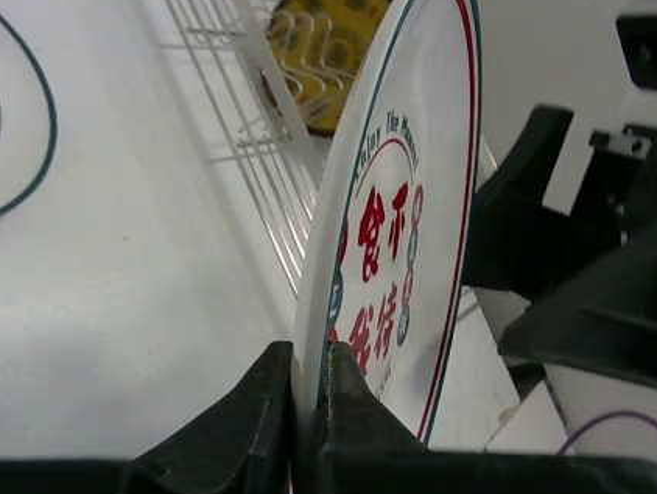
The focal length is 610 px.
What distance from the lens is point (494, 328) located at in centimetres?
80.5

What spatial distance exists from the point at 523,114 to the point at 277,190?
14.70 inches

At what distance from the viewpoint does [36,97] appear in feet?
1.282

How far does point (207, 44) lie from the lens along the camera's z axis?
0.561 metres

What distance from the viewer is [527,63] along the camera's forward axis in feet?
2.477

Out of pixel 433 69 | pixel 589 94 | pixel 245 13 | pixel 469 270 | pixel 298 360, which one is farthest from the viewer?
pixel 589 94

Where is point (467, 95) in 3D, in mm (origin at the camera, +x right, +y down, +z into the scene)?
(49, -53, 219)

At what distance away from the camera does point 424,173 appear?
0.209 m

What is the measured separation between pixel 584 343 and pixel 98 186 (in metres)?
0.333

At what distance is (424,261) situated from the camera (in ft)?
0.773

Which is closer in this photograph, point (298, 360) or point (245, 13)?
point (298, 360)

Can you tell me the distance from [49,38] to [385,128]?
1.197ft

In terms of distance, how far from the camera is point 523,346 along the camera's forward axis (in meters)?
0.217

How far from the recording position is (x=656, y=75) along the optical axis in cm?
28.2

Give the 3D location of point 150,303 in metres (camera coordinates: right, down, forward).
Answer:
(-0.123, 0.039, 0.420)

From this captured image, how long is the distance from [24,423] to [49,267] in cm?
9.6

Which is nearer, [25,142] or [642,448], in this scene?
[25,142]

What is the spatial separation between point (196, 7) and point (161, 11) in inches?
1.87

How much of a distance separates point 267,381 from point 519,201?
225 millimetres

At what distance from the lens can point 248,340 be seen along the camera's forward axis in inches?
18.62

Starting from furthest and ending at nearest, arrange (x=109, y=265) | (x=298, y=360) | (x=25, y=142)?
1. (x=109, y=265)
2. (x=25, y=142)
3. (x=298, y=360)

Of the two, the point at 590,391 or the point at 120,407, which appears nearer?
the point at 120,407

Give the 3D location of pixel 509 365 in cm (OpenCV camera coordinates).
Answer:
(23.5, 15.3, 77.9)
